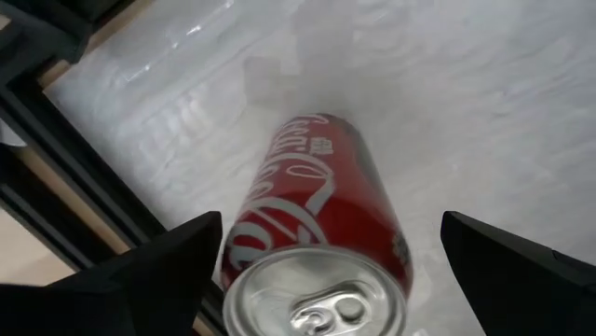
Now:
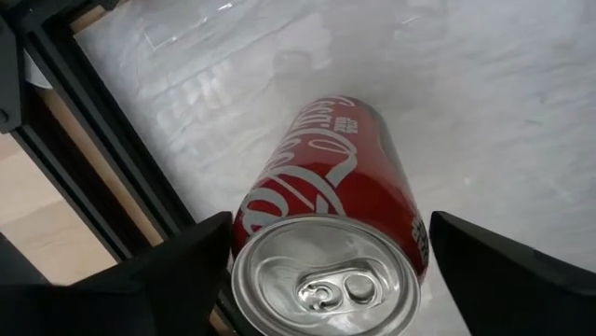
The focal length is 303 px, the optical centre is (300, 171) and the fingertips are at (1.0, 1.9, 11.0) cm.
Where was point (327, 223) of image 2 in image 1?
[311, 252]
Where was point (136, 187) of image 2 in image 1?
[125, 231]
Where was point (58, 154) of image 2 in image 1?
[41, 209]
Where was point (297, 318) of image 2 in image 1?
out of view
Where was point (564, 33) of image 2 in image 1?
[510, 29]
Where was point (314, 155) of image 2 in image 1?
[292, 183]
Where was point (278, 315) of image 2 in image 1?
out of view
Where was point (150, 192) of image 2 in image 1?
[140, 234]
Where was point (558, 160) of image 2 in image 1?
[529, 145]
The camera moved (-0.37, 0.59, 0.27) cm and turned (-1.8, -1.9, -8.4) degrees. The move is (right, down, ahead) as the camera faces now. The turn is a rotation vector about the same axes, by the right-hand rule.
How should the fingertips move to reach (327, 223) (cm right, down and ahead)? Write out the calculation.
Match in image 1: (311, 252)
Lens distortion: small
With the camera's turn undone = (311, 252) rotated by (1.8, 1.9, 8.4) degrees = (310, 243)
Parallax in y = 243 − 223 = 20 px
Pixels from centre = 243 − 171 = 72 px
Depth = (focal length × move down − pixels from centre × move ahead) / parallax = (303 × 0.59 − 72 × 0.27) / 20 = (178.77 − 19.44) / 20 = 159.33 / 20 = 8.0 cm
Right of the camera = (x − centre x) × depth / focal length = (327 − 300) × 8.0 / 303 = 0.7 cm
Down from the camera = (y − centre y) × depth / focal length = (223 − 171) × 8.0 / 303 = 1.4 cm
From the fingertips = (right, down, depth) − fingertips = (0.7, 1.4, 8.0) − (1.0, 1.9, 11.0) = (-0.3, -0.5, -3.0) cm
Is that point where the fingertips would close? maybe
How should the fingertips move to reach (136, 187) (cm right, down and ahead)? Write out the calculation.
Match in image 1: (125, 231)
Lens distortion: small
With the camera's turn undone = (125, 231) rotated by (1.8, 1.9, 8.4) degrees = (133, 195)
Parallax in y = 195 − 187 = 8 px, too small to triangulate
Depth ≈ 21.6 cm
Right of the camera = (x − centre x) × depth / focal length = (136 − 300) × 21.6 / 303 = -11.7 cm
Down from the camera = (y − centre y) × depth / focal length = (187 − 171) × 21.6 / 303 = 1.1 cm
From the fingertips = (right, down, depth) − fingertips = (-11.7, 1.1, 21.6) − (1.0, 1.9, 11.0) = (-12.7, -0.8, 10.6) cm
Is that point where the fingertips would close? no
